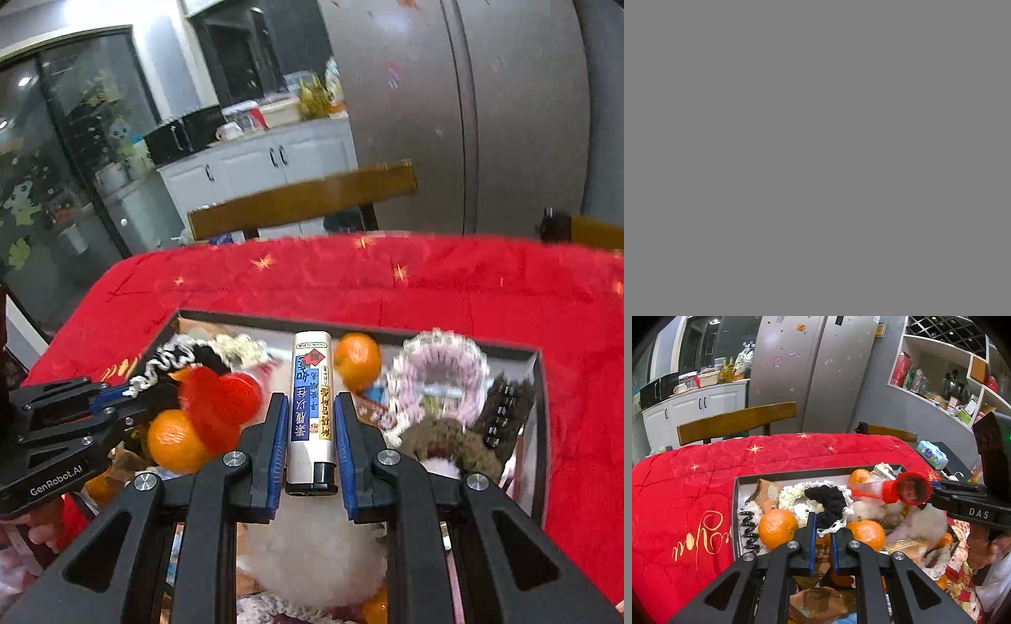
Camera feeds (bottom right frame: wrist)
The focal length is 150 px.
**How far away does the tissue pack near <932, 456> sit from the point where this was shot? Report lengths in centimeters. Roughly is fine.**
46cm

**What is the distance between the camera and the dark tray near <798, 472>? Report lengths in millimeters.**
194mm

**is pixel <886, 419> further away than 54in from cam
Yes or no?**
No

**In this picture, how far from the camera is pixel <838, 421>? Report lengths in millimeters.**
1229mm

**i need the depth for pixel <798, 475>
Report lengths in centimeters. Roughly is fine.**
20cm

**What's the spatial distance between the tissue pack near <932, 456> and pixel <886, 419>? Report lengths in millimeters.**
637mm

